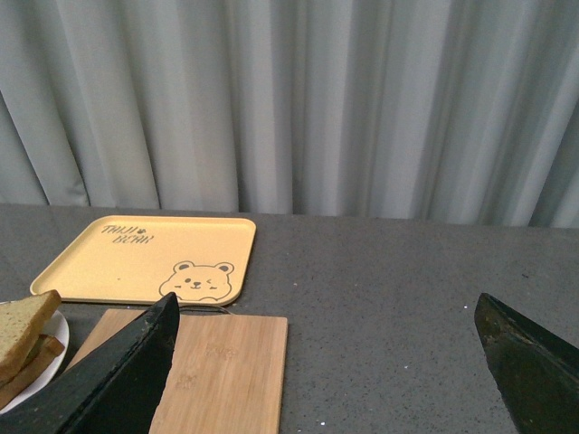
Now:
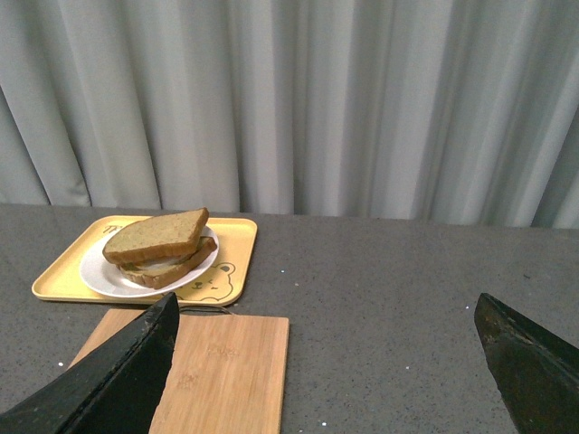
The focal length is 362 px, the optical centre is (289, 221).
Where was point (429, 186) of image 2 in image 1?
[427, 186]
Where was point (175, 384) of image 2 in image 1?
[174, 384]
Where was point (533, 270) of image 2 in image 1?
[531, 270]
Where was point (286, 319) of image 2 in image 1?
[285, 319]
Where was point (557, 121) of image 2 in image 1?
[555, 120]
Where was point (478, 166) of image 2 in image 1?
[476, 166]
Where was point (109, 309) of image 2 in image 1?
[108, 309]
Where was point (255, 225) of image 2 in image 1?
[254, 225]
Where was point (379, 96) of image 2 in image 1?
[378, 95]
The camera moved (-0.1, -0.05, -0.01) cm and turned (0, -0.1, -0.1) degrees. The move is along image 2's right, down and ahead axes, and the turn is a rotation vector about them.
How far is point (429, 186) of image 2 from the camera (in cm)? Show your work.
Match in image 1: (427, 186)
Lens distortion: small
Without the rotation = (427, 186) rotated by (0, 0.1, 0.1) degrees = (428, 186)
Parallax in x = 428 − 429 = -1 px, too small to triangulate
Depth by eye ≈ 70.4 cm
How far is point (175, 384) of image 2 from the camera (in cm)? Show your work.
Match in image 1: (174, 384)
Lens distortion: small
Without the rotation = (174, 384) rotated by (0, 0.1, 0.1) degrees = (174, 384)
Parallax in x = 174 − 175 = -1 px, too small to triangulate
Depth by eye ≈ 37.9 cm
